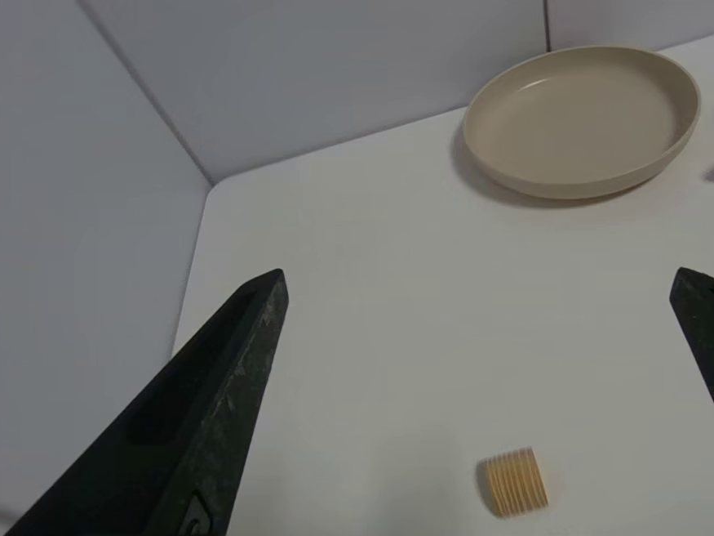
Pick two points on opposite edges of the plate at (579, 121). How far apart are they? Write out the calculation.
Real span: about 20.5 cm
Edge pixels: (462, 128), (697, 116)
Apparent span = sqrt((697 - 462)^2 + (128 - 116)^2) = 235 px
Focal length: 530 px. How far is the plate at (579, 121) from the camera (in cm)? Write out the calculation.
Distance = focal length * real span / apparent span = 530 * 20.5 / 235 = 46.2 cm
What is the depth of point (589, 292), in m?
0.39
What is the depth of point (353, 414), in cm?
37.7
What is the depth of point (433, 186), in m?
0.50
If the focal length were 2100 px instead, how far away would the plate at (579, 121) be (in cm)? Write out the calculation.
Distance = focal length * real span / apparent span = 2100 * 20.5 / 235 = 183.2 cm
